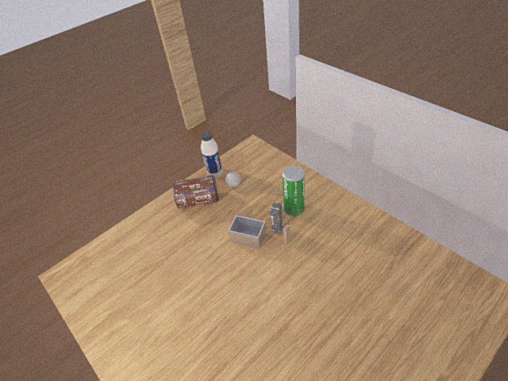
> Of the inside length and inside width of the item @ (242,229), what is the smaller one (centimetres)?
4
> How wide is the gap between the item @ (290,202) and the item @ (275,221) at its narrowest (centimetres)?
4
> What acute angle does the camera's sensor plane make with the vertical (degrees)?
46
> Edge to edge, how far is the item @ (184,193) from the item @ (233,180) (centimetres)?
3
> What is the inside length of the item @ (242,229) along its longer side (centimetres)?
7
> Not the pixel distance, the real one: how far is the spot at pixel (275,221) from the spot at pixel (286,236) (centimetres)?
5
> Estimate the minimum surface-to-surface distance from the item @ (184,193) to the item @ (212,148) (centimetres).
5
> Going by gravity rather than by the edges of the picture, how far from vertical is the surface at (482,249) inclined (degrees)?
0
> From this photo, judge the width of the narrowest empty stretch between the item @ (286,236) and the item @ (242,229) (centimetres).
5
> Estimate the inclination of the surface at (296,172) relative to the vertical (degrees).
90
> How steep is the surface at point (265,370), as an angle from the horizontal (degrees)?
0
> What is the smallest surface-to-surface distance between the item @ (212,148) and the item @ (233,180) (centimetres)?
4
